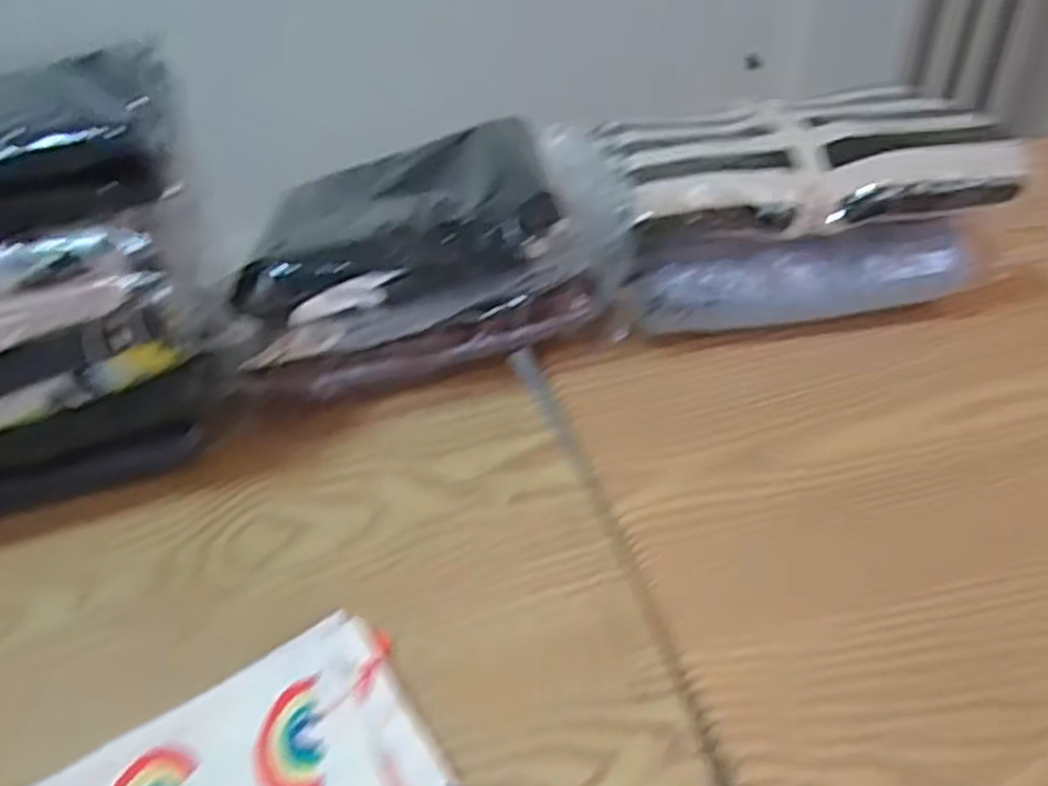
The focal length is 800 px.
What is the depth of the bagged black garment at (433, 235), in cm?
55.2
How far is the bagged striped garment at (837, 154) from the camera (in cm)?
53.7
